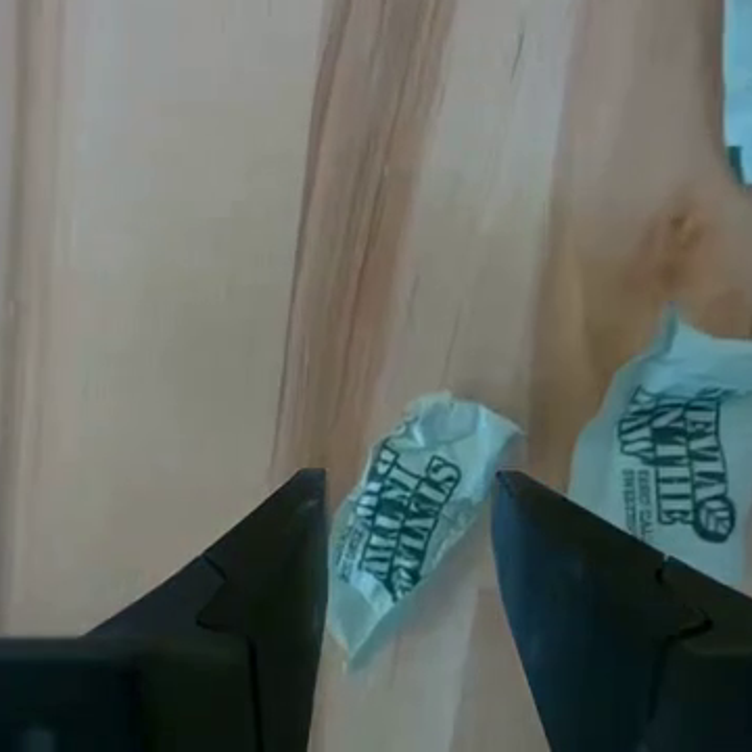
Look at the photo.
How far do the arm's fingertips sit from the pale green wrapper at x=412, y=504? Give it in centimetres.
1.6 cm
